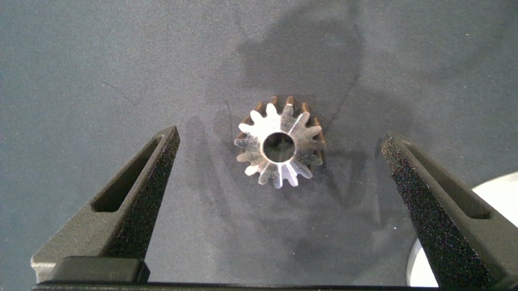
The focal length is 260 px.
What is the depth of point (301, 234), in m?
0.17
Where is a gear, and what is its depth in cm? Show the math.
Location: (279, 145)
Edges: (257, 105), (298, 174)
Span in pixels = sqrt((298 - 257)**2 + (174 - 105)**2) = 80 px
True span ~ 4.0 cm
Depth = focal length * true span / span in pixels = 260 * 4.0 / 80 = 13.0 cm
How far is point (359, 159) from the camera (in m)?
0.15
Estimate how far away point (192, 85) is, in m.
0.14
